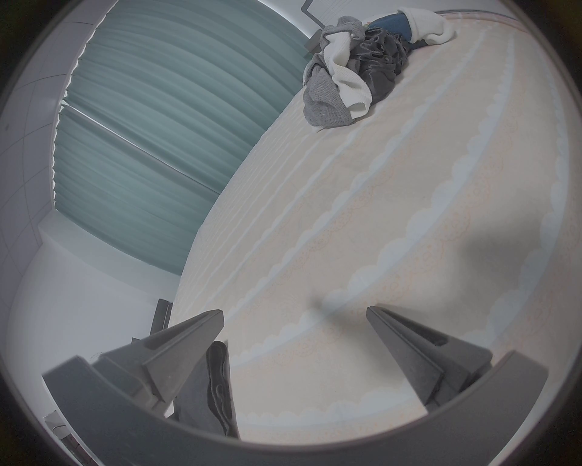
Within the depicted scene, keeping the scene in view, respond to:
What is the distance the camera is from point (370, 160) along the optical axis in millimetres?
147

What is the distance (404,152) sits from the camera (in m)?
0.117

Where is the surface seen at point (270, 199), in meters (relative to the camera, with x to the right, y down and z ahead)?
(-0.038, -0.064, 0.297)

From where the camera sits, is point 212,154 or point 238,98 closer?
point 238,98

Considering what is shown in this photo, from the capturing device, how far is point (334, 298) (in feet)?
0.381

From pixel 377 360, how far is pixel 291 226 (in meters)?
0.166

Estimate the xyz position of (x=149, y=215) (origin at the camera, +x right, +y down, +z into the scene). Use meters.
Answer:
(-1.660, -0.205, 1.469)

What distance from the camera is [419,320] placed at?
0.219 ft

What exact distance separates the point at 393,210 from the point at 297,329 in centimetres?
12.8

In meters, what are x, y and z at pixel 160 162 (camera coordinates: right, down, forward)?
(-1.269, -0.690, 1.183)

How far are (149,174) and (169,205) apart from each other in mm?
400

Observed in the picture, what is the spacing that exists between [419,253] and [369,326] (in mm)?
58

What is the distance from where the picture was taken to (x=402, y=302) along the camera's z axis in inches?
3.11

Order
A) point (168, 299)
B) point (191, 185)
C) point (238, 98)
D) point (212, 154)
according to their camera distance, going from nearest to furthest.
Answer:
point (238, 98)
point (212, 154)
point (191, 185)
point (168, 299)

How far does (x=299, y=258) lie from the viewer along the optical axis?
16.7 centimetres

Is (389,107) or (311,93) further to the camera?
(311,93)

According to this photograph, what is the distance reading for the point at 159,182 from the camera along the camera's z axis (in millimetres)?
1295

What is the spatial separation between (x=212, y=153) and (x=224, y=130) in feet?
0.799

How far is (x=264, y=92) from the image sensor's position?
3.462 ft

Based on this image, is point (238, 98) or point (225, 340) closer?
point (225, 340)

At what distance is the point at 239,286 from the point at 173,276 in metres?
2.591

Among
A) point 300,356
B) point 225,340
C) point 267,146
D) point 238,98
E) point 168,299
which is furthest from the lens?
point 168,299

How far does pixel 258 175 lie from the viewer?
1.533ft
